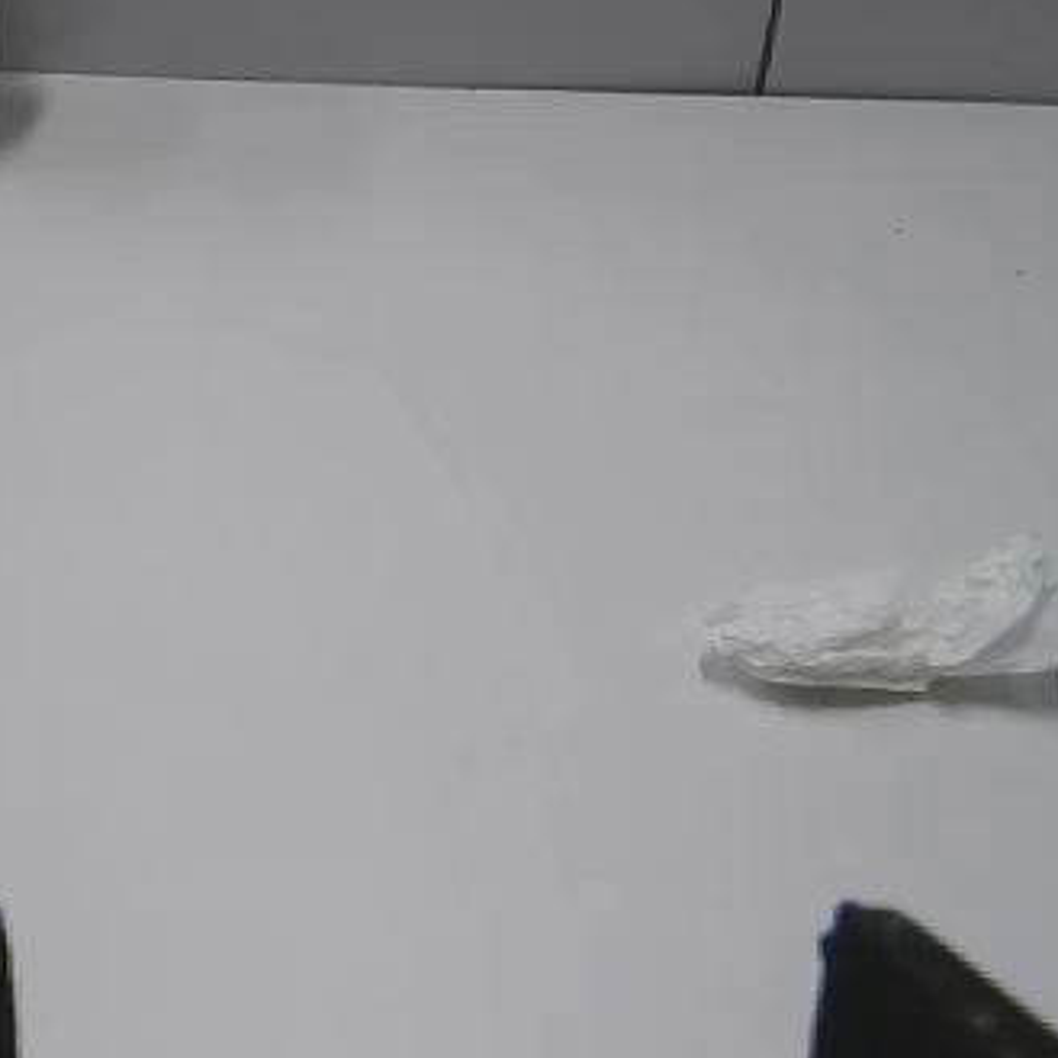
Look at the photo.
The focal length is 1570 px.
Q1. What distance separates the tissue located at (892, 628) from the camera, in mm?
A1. 455 mm.

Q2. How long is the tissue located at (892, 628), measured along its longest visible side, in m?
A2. 0.099 m.

